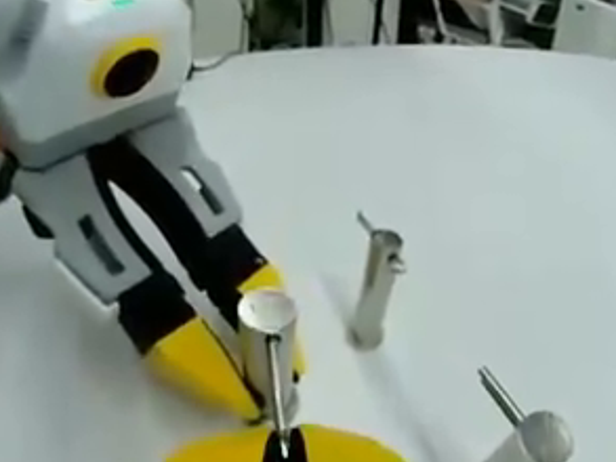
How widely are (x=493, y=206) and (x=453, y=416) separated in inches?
7.01

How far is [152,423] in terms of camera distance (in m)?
0.17

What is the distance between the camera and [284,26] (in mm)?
2052

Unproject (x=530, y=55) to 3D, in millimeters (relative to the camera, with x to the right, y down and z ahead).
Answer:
(407, -313, 691)

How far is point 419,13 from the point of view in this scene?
2.15m

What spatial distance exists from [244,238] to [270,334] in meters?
0.06

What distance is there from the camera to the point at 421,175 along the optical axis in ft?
1.10

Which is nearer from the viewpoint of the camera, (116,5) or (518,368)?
(116,5)

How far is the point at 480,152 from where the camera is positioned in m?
0.37

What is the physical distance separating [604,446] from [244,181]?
0.28 m

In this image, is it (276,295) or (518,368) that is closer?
(276,295)

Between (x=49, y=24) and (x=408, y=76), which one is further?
(x=408, y=76)

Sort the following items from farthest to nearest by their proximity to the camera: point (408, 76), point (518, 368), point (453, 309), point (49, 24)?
point (408, 76)
point (453, 309)
point (518, 368)
point (49, 24)

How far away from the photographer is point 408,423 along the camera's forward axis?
0.18 m

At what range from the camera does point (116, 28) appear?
0.12m

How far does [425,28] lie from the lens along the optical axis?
2.19 m

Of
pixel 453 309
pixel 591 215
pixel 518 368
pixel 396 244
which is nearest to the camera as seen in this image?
pixel 396 244

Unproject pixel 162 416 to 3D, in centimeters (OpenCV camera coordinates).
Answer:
(-6.1, 8.0, 17.3)

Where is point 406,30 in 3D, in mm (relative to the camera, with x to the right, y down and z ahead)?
(551, -1083, 2211)

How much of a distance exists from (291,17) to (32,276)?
2.10 metres

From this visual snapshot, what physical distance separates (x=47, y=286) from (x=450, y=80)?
49.5cm

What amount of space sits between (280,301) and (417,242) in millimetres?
148

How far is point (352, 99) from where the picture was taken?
44.7cm
